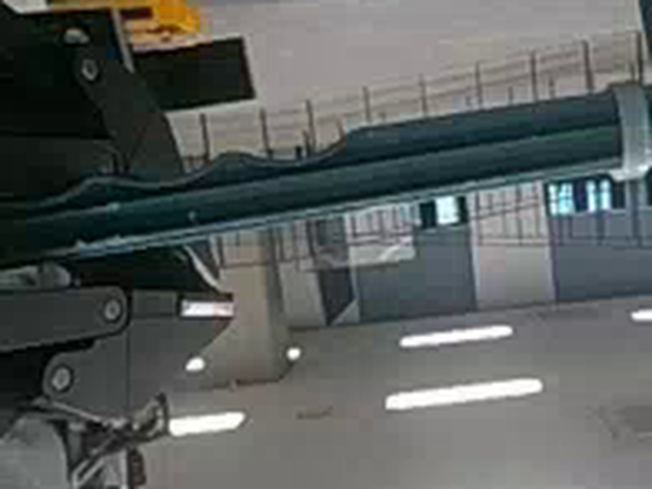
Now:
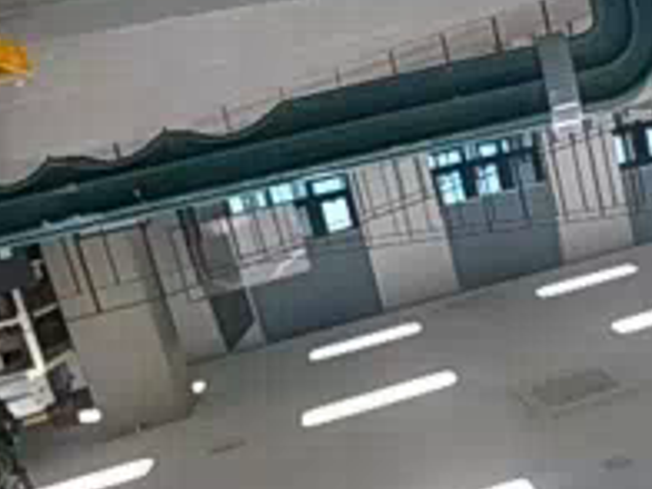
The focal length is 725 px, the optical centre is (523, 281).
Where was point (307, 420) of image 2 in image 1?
[392, 403]
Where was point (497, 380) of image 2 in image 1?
[581, 397]
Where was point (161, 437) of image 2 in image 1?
[254, 395]
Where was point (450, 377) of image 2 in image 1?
[535, 385]
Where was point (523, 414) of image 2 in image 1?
[606, 434]
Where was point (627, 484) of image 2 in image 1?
out of view
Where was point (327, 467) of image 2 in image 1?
[405, 452]
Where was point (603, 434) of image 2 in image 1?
out of view
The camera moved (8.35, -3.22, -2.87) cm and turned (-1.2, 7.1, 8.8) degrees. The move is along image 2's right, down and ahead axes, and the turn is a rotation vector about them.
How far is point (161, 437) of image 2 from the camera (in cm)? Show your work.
Match in image 1: (254, 395)
Lens distortion: small
With the camera's turn undone = (254, 395) rotated by (1.2, -7.1, -8.8) degrees = (169, 434)
Shift in x = 169 - 161 = 8 px, too small to triangulate
Depth by eye ≈ 602.8 cm
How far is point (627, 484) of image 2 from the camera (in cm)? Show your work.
Match in image 1: out of view, so can't triangulate
Depth by eye ≈ 352.8 cm
